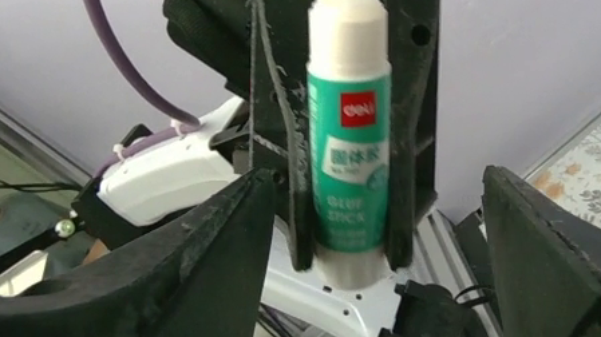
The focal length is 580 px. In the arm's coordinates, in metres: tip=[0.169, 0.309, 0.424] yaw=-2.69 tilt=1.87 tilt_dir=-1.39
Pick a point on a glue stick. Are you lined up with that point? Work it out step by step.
Glue stick: at (348, 66)
Spot straight below the gripper: (377, 180)
Error right in the image ≈ 0.019 m (measured in the arm's xy plane; from this camera angle, the point appears left of the landing spot)
Error up in the image ≈ -0.007 m (measured in the arm's xy plane; from this camera angle, the point appears above the landing spot)
Image right, in the arm's axes = (cos(yaw), sin(yaw)) = (cos(-2.69), sin(-2.69)) = (-0.900, -0.436)
Image up, in the arm's axes = (-sin(yaw), cos(yaw)) = (0.436, -0.900)
Move = error right × image right + error up × image up = 0.019 × (-0.900, -0.436) + (-0.007) × (0.436, -0.900) = (-0.020, -0.002) m
Target = tip + move = (0.169, 0.309) + (-0.020, -0.002) = (0.149, 0.307) m
Length of the move = √((-0.020)² + (-0.002)²) = 0.02010 m
Lined up (within 0.02 m)? 0.02010 ≥ 0.02, so no
